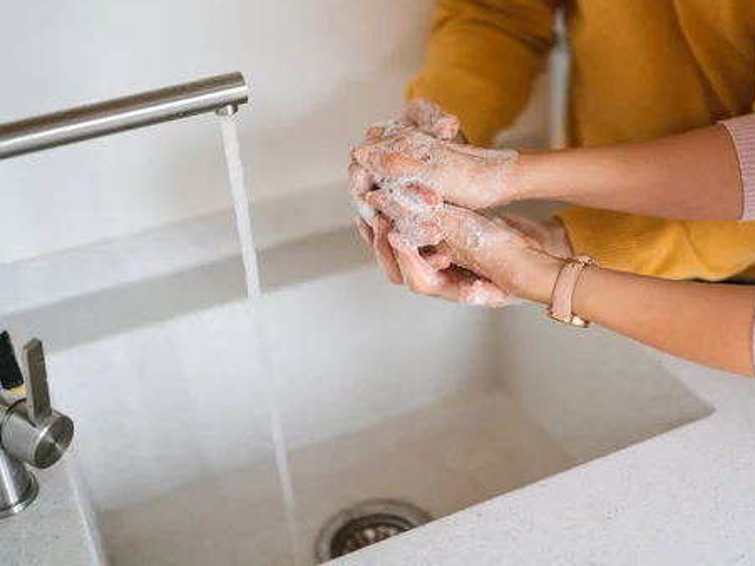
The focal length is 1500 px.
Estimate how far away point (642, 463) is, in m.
1.24
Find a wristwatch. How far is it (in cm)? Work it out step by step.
Pixel: (568, 292)
Edge pixels: (563, 324), (576, 255)
Size in pixels = √((576 - 563)² + (324 - 255)²) = 70 px
True size ≈ 5.7 cm
Distance from the camera = focal length × true size / size in pixels = 1500 × 5.7 / 70 = 122.1 cm
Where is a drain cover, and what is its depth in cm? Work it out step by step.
Pixel: (365, 526)
Edge pixels: (315, 545), (421, 509)
Size in pixels = √((421 - 315)² + (545 - 509)²) = 112 px
True size ≈ 11.1 cm
Distance from the camera = focal length × true size / size in pixels = 1500 × 11.1 / 112 = 148.7 cm
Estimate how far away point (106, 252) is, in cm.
146.0
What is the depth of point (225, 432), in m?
1.52
